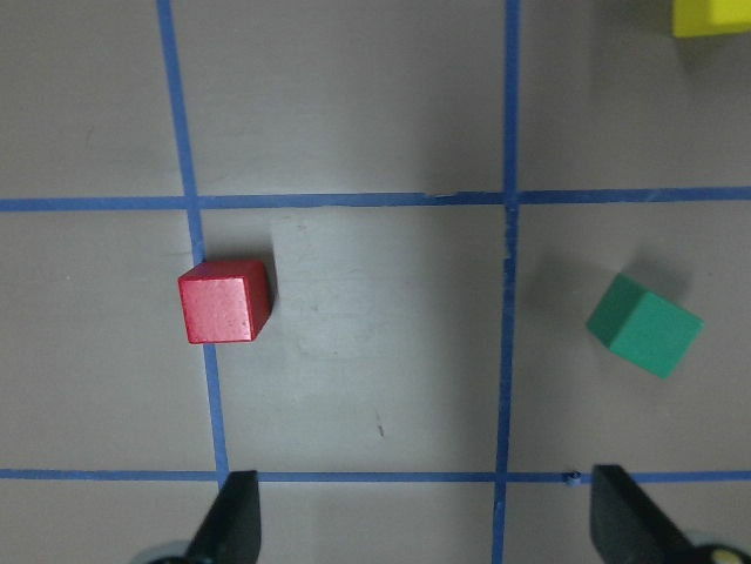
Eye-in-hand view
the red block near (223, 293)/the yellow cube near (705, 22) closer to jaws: The red block.
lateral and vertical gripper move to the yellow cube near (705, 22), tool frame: 18.7 cm right and 19.7 cm up.
